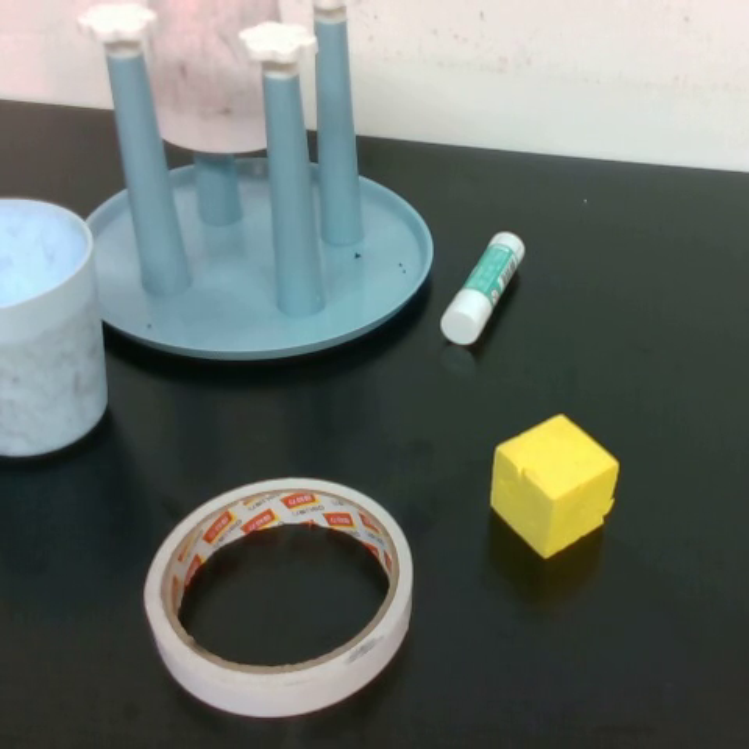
Operator: Measure the width of the tape roll from the image. Report lengths in cm. Use a full sentence.
Robot: The real width of the tape roll is roughly 10cm.
Operator: check: width of the yellow block < 9cm? (yes/no)
Robot: Yes
Operator: Could you tell me how far apart the glue stick at (462,323) and the cup at (53,378) really are (cm)? Use a full sentence.
Robot: A straight line from the glue stick at (462,323) to the cup at (53,378) would be 21cm long.
Operator: What's the straight distance from the yellow block at (553,475) over to the tape roll at (314,685) (cm)? Use a full sentence.
Robot: The 3D distance between the yellow block at (553,475) and the tape roll at (314,685) comes to 13cm.
Operator: Which lies at a shorter distance from the camera: the yellow block or the glue stick? Use a full sentence.
Robot: Looking at the yellow block and the glue stick, what sits nearer the lens is the yellow block.
